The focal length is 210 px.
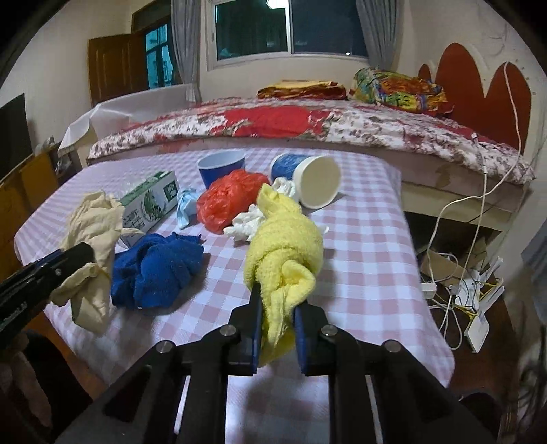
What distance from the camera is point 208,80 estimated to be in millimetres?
1733

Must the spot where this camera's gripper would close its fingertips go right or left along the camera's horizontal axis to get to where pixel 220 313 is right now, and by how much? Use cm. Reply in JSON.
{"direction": "left", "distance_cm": 4.8}

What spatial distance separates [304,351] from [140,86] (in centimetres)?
324.0

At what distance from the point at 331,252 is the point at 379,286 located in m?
0.061

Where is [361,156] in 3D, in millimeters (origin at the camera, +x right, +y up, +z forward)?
(194, 178, 423)

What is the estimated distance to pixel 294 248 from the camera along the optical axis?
0.378 feet

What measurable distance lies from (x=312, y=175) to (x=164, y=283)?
0.198 meters

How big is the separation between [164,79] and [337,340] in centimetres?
391.7

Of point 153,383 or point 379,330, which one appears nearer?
point 153,383

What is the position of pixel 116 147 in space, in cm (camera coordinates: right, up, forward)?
(-66.2, 36.7, 62.7)

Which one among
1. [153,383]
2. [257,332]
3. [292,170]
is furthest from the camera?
[292,170]

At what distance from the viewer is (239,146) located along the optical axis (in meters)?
0.537

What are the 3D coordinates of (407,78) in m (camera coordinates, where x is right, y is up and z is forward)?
(0.847, 1.013, 0.854)

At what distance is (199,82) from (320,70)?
1297mm

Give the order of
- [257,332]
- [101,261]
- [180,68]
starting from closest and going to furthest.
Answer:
[257,332] → [101,261] → [180,68]

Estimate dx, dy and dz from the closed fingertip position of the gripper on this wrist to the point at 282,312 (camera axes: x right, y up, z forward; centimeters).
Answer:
(0.2, 0.0, -3.3)

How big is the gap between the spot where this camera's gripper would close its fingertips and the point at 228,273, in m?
0.083

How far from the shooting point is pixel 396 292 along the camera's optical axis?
15.8 cm

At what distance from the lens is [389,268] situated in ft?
0.592

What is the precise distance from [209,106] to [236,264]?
4.309 ft

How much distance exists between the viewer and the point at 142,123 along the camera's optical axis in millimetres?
824

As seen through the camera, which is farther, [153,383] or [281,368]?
[281,368]

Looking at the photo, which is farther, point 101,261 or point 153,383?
point 101,261

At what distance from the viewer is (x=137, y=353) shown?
0.130 metres

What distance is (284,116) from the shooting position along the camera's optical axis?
0.500m

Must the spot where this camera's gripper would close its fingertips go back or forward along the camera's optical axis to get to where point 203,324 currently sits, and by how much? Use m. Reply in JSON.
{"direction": "forward", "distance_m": 0.026}

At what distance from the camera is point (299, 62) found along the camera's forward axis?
1516mm
